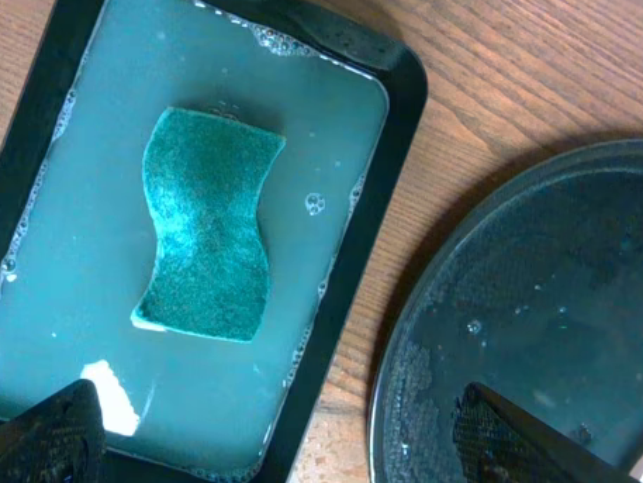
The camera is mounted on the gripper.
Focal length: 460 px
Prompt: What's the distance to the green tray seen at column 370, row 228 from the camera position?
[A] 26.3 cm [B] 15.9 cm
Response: A

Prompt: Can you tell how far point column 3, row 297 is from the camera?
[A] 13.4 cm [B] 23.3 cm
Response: B

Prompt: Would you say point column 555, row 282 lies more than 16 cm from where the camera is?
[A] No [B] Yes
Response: B

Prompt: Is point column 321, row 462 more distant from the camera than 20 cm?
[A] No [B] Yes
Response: B

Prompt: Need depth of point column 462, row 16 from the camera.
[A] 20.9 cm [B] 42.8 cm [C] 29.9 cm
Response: C

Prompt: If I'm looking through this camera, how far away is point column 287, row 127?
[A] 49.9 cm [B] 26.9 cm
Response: B

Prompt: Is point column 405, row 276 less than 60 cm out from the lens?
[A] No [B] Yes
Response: B

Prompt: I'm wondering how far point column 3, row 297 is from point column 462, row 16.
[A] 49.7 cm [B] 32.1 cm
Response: B

